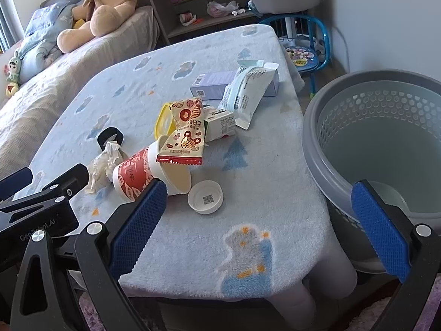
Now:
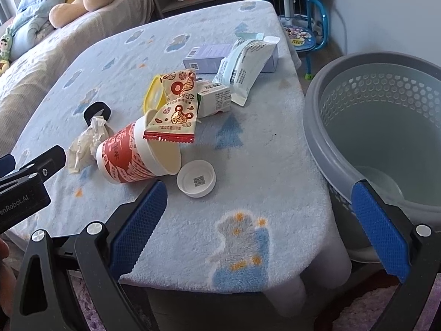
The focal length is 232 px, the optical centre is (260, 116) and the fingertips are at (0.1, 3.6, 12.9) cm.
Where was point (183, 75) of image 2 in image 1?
[190, 103]
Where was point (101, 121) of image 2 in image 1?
[115, 146]
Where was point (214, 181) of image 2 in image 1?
[222, 199]
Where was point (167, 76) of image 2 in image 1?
[176, 104]
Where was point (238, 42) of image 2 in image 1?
[240, 69]
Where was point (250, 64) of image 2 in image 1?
[252, 90]
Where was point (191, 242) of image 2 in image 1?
[202, 254]
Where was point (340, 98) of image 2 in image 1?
[338, 117]
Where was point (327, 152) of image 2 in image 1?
[323, 170]
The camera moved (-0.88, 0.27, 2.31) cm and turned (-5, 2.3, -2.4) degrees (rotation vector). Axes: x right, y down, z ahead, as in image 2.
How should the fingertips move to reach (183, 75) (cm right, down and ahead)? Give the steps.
In image 1: (190, 103)
Lens distortion: small
Without the rotation = (190, 103) rotated by (5, -2.3, 2.4) degrees = (180, 79)
Parallax in y = 79 - 75 = 4 px, too small to triangulate
Estimated depth ≈ 26.2 cm
Right of the camera ≈ -9.1 cm
Down from the camera ≈ -4.8 cm
Offset = (right, down, depth) - fingertips = (-9.1, -4.8, 26.2) - (0.1, 3.6, 12.9) = (-9.2, -8.4, 13.3) cm
Is that point where the fingertips would close? no
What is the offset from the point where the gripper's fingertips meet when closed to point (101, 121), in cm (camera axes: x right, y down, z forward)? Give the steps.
In image 1: (115, 146)
Lens distortion: too large to triangulate
Estimated depth ≈ 25.5 cm
Right of the camera ≈ -21.1 cm
Down from the camera ≈ 0.7 cm
Offset = (right, down, depth) - fingertips = (-21.1, 0.7, 25.5) - (0.1, 3.6, 12.9) = (-21.2, -2.9, 12.6) cm
Is that point where the fingertips would close? no
